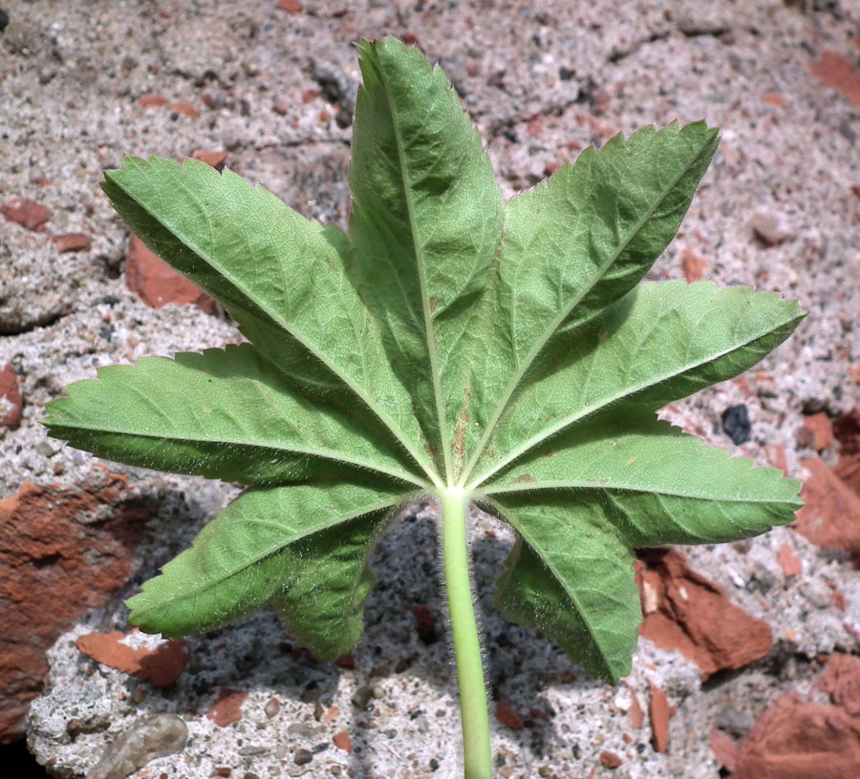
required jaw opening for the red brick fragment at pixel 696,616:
0.5 in
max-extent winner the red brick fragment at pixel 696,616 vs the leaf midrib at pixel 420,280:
the leaf midrib
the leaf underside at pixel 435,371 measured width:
3.7 in
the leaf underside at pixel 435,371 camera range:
6.3 in
